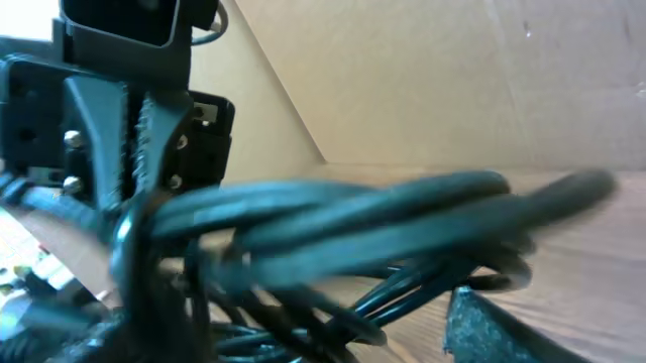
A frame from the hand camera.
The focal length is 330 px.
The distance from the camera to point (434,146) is 70.3 centimetres.
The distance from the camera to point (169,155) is 12.8 centimetres.
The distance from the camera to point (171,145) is 13.1 centimetres.
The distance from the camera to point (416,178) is 73.2 centimetres.
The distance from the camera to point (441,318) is 41.5 centimetres.
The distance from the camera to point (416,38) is 57.9 centimetres.
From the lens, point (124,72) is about 15.2 centimetres away.
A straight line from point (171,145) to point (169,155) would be 0.5 centimetres long.
